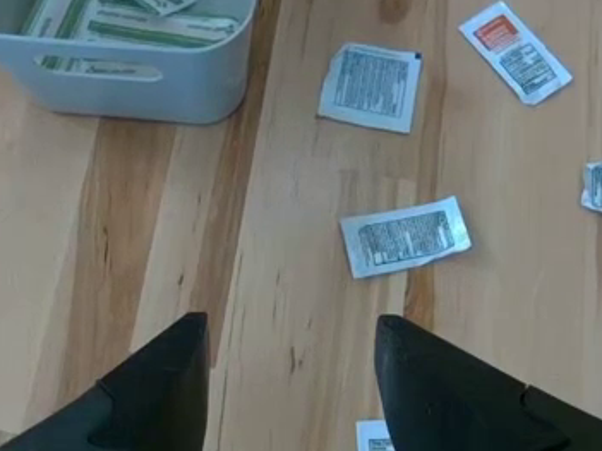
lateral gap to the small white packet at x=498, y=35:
right 13cm
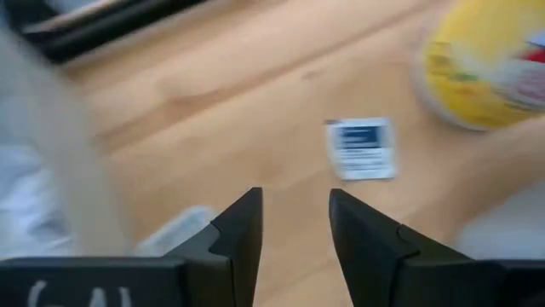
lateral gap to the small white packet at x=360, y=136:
right 6cm
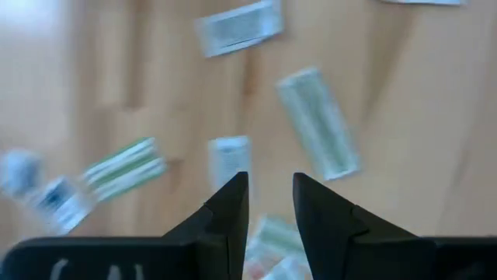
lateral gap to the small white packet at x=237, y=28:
left 2cm
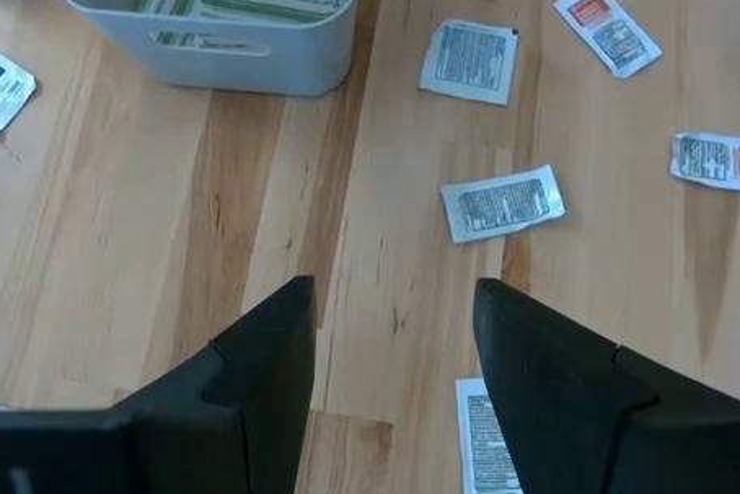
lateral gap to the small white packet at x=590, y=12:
right 13cm
